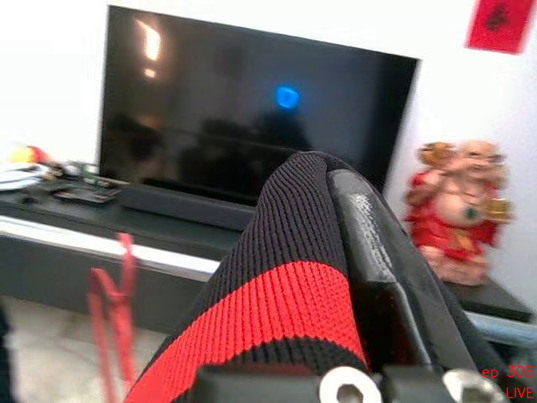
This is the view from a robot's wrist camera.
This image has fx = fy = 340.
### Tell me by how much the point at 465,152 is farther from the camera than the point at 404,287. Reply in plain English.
The difference in camera distance, the point at 465,152 minus the point at 404,287, is 966 mm.

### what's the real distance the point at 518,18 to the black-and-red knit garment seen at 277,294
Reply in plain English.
The point at 518,18 and the black-and-red knit garment seen at 277,294 are 1404 mm apart.

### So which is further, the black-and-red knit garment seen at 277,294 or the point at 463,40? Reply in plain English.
Given the black-and-red knit garment seen at 277,294 and the point at 463,40, the farther one from the lens is the point at 463,40.

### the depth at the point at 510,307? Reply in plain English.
From the lens, the point at 510,307 is about 934 mm away.

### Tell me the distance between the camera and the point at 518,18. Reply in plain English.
Relative to the camera, the point at 518,18 sits at a depth of 1072 mm.

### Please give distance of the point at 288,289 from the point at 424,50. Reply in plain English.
The point at 288,289 and the point at 424,50 sit about 1268 mm from each other.

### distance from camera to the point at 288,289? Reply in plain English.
The distance from the camera to the point at 288,289 is 79 mm.

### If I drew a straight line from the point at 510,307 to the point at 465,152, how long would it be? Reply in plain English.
The distance from the point at 510,307 to the point at 465,152 is 463 mm.

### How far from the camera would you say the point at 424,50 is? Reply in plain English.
The point at 424,50 lies at roughly 1120 mm from the camera.

